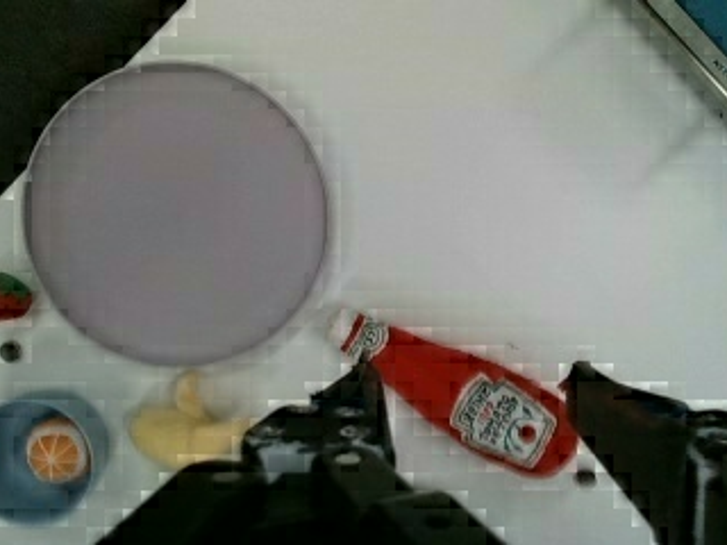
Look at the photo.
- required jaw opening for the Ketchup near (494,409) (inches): 2.5
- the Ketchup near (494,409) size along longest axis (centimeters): 21.1
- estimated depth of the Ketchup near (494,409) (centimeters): 55.5
